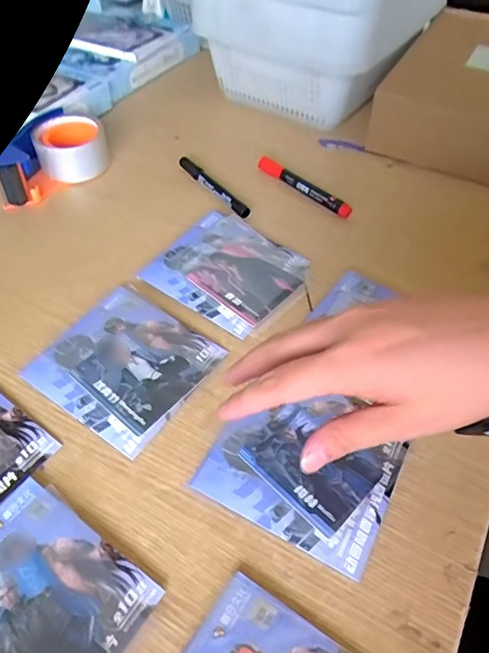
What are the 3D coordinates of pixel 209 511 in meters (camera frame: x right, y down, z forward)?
(-0.026, 0.137, 0.370)

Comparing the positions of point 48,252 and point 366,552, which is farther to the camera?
point 48,252

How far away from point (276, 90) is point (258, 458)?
550 mm

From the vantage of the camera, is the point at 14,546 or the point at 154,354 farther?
the point at 154,354

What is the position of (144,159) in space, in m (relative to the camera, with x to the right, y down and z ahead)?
(-0.135, -0.225, 0.674)

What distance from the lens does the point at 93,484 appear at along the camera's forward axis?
38.3 cm

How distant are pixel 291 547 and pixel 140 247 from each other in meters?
0.355

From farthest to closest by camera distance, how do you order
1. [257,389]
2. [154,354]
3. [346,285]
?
[346,285], [154,354], [257,389]

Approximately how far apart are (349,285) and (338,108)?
1.020 ft

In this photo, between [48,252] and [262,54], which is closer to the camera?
[48,252]

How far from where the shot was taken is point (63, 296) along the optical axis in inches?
19.93

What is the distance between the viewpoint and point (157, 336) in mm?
465

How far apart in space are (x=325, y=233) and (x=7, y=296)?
35.1cm

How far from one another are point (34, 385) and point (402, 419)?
0.312 meters

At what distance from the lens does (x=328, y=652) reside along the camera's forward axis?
0.310 meters

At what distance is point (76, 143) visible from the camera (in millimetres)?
622

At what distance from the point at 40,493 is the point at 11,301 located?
0.707 feet

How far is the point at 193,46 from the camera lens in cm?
88.7

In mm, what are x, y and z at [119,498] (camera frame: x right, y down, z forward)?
(-94, 130, 376)

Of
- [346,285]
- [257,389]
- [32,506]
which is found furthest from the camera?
[346,285]

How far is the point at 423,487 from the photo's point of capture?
38.2 centimetres

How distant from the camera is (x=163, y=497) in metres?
0.377

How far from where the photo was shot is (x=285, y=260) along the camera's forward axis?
21.01 inches
